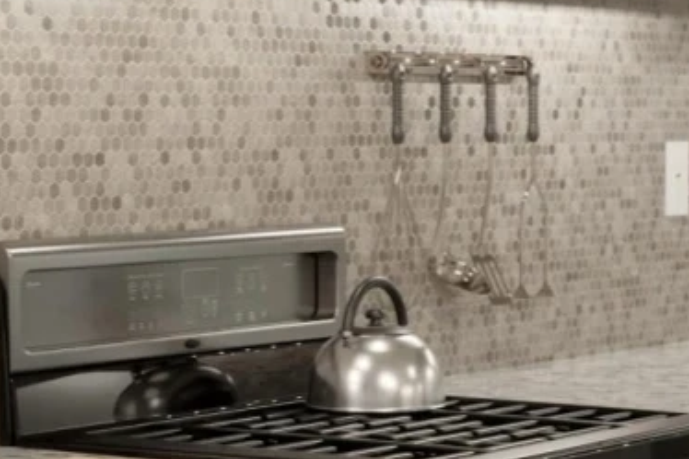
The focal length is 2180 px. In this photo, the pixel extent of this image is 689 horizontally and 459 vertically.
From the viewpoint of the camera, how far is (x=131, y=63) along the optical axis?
2.84 meters

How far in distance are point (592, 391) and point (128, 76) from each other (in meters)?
0.86

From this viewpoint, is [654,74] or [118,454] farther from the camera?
[654,74]

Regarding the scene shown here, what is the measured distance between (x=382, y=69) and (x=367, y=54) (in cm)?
3

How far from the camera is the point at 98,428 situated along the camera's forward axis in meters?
2.70

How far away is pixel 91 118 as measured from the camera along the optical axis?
2.78m

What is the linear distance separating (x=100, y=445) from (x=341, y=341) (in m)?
0.42

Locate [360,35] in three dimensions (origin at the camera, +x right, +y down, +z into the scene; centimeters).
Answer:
(2, -29, 324)

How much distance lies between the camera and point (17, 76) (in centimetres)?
267

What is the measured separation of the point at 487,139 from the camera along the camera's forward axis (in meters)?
3.47

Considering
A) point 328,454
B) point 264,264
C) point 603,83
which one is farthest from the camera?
point 603,83

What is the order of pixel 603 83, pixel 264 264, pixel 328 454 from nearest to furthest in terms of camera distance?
pixel 328 454 < pixel 264 264 < pixel 603 83

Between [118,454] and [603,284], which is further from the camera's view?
[603,284]

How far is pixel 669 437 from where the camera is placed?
2709 mm

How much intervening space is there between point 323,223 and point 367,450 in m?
0.71

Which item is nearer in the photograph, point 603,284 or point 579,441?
point 579,441

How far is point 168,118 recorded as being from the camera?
9.53ft

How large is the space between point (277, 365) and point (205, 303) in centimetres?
17

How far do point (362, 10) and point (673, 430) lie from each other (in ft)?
2.81

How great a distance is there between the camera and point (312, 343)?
303cm

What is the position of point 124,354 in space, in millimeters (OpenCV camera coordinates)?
(-275, 157, 2724)

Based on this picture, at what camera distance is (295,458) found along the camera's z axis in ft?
8.00

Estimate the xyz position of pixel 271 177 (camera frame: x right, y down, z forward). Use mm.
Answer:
(-103, -73, 3089)
